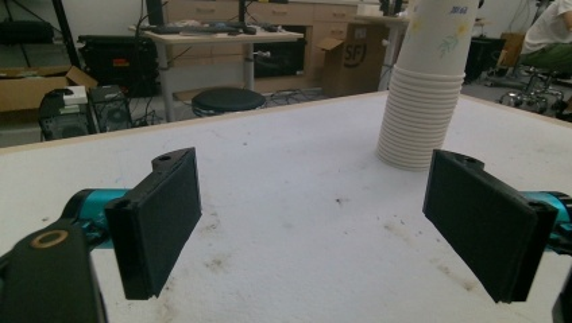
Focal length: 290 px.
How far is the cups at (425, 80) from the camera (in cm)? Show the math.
Real size ≈ 6.8 cm
Edges: (393, 73), (460, 89)
Size in pixels = √((460 - 393)² + (89 - 73)²) = 69 px
Depth = focal length · real size / size in pixels = 290 · 6.8 / 69 = 28.6 cm
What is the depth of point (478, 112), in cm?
54.9
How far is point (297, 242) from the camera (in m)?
0.227
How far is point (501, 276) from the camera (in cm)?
7.1
